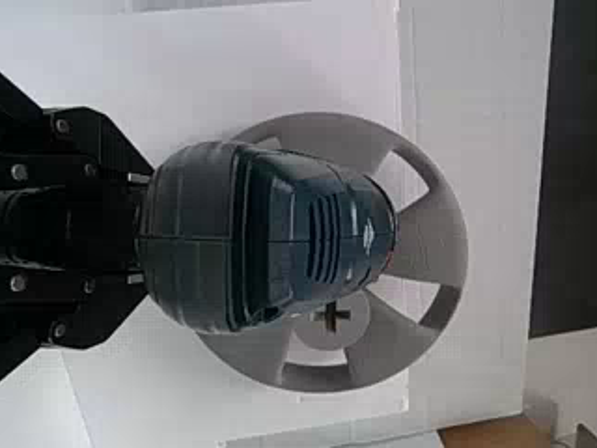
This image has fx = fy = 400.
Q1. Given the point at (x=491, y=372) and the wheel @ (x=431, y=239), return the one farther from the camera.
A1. point at (x=491, y=372)

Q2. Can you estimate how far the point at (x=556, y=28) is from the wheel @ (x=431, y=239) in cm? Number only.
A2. 97.8

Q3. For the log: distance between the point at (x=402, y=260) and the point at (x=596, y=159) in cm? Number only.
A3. 108.3

